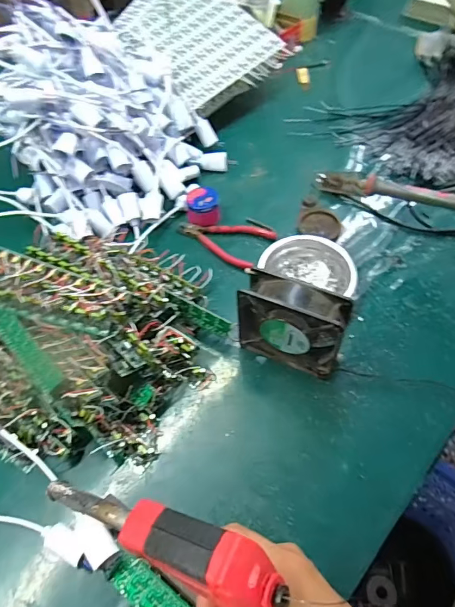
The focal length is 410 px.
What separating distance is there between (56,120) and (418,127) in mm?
611

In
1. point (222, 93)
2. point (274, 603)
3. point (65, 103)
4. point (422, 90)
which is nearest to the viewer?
point (274, 603)

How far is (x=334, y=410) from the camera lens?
0.48m

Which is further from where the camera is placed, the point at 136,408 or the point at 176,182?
the point at 176,182

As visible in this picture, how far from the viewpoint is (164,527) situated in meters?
0.23

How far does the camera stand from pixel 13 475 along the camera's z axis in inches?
17.57

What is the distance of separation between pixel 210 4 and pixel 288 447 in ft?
2.82

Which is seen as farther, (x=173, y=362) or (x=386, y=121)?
(x=386, y=121)

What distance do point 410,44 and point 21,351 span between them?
1.08 meters

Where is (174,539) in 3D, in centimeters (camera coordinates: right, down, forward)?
(-2.9, 12.8, 21.7)

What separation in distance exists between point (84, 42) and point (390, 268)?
1.864 ft

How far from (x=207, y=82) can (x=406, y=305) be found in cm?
54.3

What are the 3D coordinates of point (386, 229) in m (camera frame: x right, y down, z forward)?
(0.247, -0.114, 0.648)

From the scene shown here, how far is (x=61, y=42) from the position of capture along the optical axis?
622mm

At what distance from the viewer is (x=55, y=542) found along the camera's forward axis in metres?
0.39

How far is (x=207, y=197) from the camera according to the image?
651 mm

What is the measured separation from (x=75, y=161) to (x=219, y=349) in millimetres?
350

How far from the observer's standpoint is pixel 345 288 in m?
0.56

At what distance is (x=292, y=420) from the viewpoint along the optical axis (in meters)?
0.48

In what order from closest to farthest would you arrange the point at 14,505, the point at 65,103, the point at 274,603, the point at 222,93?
the point at 274,603, the point at 14,505, the point at 65,103, the point at 222,93

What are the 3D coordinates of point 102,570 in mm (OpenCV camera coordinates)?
(-117, 251, 374)

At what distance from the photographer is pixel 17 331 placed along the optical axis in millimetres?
476

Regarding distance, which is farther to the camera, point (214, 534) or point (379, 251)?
point (379, 251)
